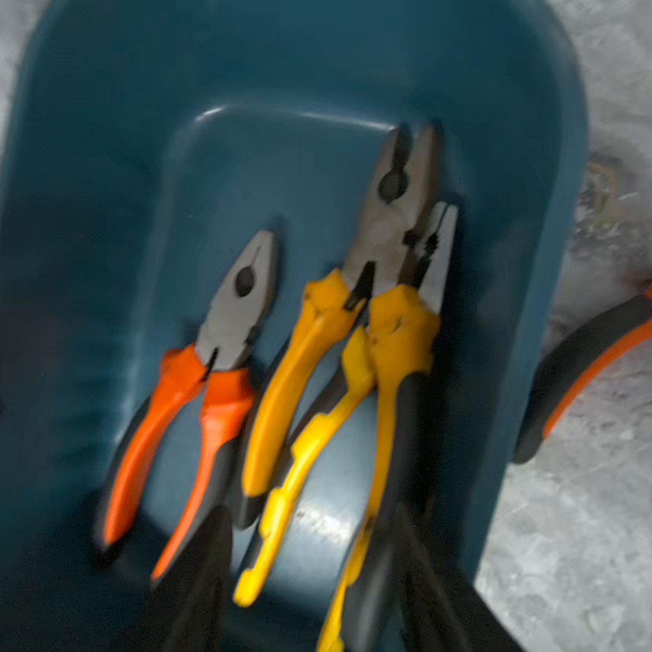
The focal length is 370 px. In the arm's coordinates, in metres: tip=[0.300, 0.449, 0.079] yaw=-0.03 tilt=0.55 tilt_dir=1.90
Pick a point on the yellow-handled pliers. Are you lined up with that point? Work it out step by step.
Yellow-handled pliers: at (384, 358)
Where the gripper would land: (349, 452)
Gap right in the image ~ 0.016 m
Gap up in the image ~ 0.039 m
Image right, in the arm's axes = (cos(yaw), sin(yaw)) = (cos(-0.03), sin(-0.03)) = (1.000, -0.030)
Image up, in the arm's axes = (-sin(yaw), cos(yaw)) = (0.030, 1.000)
Move = gap right * image right + gap up * image up = 0.016 * (1.000, -0.030) + 0.039 * (0.030, 1.000) = (0.017, 0.039) m
New position = tip + move = (0.300, 0.449) + (0.017, 0.039) = (0.317, 0.488) m
Distance to move = sqrt(0.017**2 + 0.039**2) = 0.043 m
Lined up (within 0.02 m)? 0.043 >= 0.02, so no
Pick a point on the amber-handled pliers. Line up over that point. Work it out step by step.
Amber-handled pliers: at (207, 363)
Where the gripper would land: (349, 452)
Gap right in the image ~ -0.061 m
Gap up in the image ~ 0.035 m
Image right, in the arm's axes = (cos(yaw), sin(yaw)) = (cos(-0.03), sin(-0.03)) = (1.000, -0.030)
Image up, in the arm's axes = (-sin(yaw), cos(yaw)) = (0.030, 1.000)
Move = gap right * image right + gap up * image up = -0.061 * (1.000, -0.030) + 0.035 * (0.030, 1.000) = (-0.060, 0.037) m
New position = tip + move = (0.300, 0.449) + (-0.060, 0.037) = (0.240, 0.486) m
Distance to move = sqrt((-0.060)**2 + 0.037**2) = 0.070 m
Already lined up (within 0.02 m)? 0.070 >= 0.02, so no
